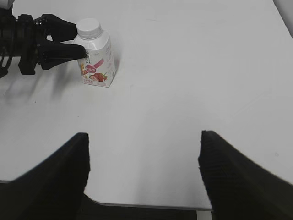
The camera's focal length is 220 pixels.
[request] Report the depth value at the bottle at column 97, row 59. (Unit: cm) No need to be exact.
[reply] 38 cm
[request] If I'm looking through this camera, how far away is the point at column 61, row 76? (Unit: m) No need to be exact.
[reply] 0.47 m
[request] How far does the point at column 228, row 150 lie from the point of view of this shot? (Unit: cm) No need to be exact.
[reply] 9 cm
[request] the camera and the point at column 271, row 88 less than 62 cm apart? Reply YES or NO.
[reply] YES
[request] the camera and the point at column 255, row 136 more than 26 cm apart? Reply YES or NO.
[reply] YES
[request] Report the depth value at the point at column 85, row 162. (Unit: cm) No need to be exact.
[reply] 11 cm
